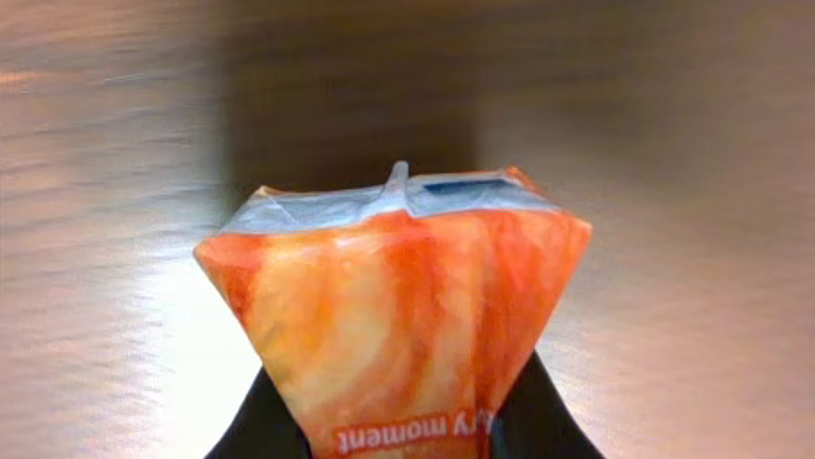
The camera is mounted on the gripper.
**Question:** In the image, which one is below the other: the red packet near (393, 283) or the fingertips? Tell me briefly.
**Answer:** In the image, the fingertips are below the red packet near (393, 283).

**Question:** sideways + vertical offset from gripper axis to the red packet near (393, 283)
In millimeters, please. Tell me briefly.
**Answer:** 1 mm right and 31 mm up.

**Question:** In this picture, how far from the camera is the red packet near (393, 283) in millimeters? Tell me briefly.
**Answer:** Around 65 mm.

